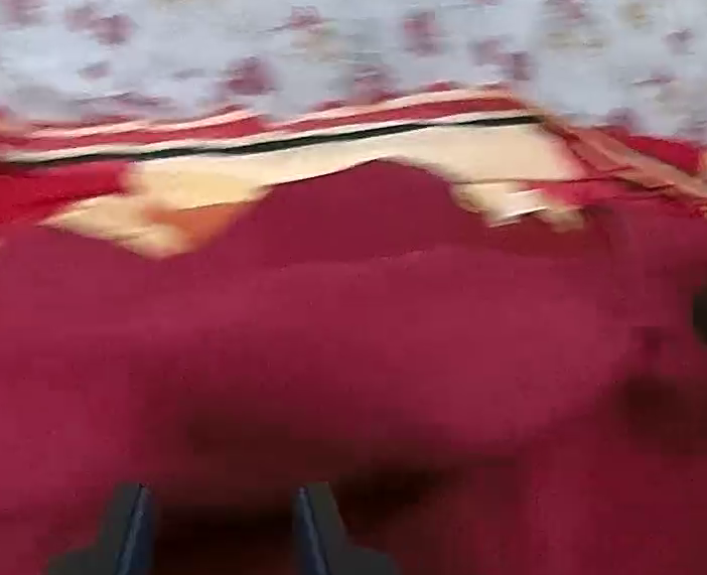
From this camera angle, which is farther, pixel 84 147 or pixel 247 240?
pixel 84 147

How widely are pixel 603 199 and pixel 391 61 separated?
0.519ft

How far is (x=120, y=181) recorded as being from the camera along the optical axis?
0.333m

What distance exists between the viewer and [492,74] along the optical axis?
1.265ft

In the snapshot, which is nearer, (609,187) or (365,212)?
(365,212)

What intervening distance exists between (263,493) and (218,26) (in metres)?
0.303

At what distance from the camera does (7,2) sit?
332 mm

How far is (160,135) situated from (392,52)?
0.154 m

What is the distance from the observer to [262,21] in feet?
1.184

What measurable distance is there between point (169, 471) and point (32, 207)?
0.234 metres

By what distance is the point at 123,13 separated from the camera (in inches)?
13.68

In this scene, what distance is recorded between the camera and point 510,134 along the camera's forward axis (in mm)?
388

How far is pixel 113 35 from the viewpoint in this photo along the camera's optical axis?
1.145ft

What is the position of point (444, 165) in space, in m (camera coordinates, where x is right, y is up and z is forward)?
(0.057, 0.074, 0.372)

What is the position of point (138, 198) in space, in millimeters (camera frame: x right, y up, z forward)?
(-116, 50, 323)

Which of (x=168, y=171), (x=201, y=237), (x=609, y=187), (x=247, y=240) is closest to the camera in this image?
(x=247, y=240)

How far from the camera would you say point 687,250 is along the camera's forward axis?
12.55 inches

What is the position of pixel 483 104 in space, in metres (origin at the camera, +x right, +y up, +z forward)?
(0.087, 0.117, 0.382)

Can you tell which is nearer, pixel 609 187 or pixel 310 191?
pixel 310 191

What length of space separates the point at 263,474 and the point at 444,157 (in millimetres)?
264

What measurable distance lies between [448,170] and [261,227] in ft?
0.489

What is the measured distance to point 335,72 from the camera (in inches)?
14.70

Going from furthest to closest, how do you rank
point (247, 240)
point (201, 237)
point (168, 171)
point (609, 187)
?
point (609, 187)
point (168, 171)
point (201, 237)
point (247, 240)
